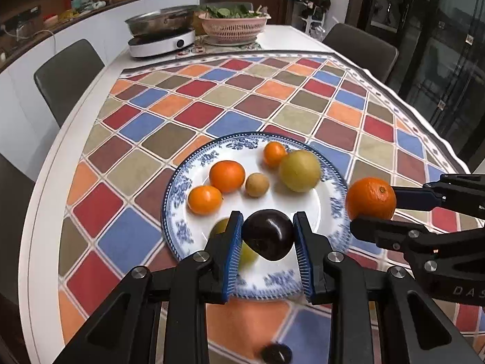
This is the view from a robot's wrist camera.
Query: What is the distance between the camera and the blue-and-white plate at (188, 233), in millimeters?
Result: 197mm
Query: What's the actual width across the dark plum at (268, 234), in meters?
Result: 0.029m
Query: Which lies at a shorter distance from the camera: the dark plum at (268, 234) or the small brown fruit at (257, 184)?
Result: The dark plum
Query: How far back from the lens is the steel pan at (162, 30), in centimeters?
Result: 50.0cm
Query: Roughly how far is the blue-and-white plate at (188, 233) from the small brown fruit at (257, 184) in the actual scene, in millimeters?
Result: 91mm
